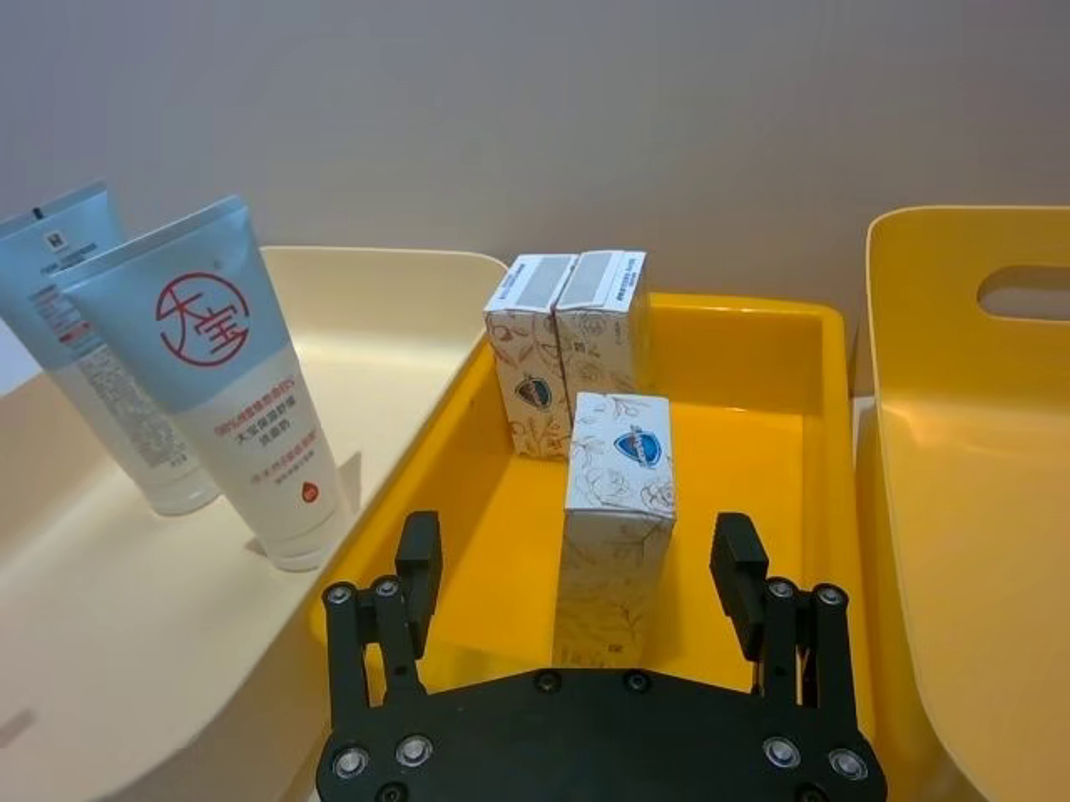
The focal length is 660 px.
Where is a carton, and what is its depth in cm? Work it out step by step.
Position in the image: (622, 488)
Opposite edges: (565, 526), (670, 536)
Apparent size = sqrt((670 - 565)**2 + (536 - 526)**2) = 105 px
Physical size ~ 3.4 cm
Distance = focal length * physical size / apparent size = 660 * 3.4 / 105 = 21.4 cm
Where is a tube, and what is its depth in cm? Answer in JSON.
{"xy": [184, 301], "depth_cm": 25.8}
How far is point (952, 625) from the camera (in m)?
0.278
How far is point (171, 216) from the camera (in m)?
0.494
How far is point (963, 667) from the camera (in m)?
0.265
